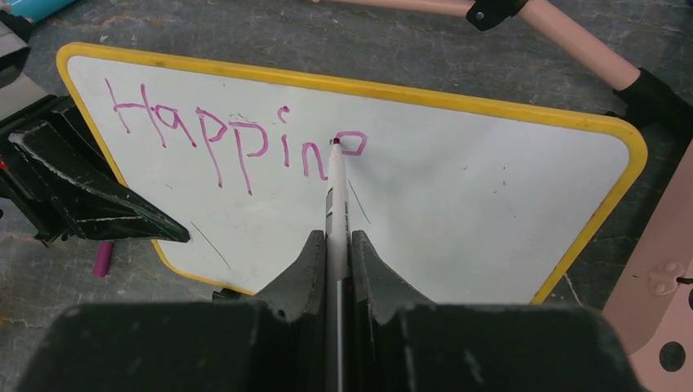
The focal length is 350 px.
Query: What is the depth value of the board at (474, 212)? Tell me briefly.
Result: That's 7.4 inches.
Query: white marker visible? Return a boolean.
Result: true
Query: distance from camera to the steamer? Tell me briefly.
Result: I don't see any steamer in this image.
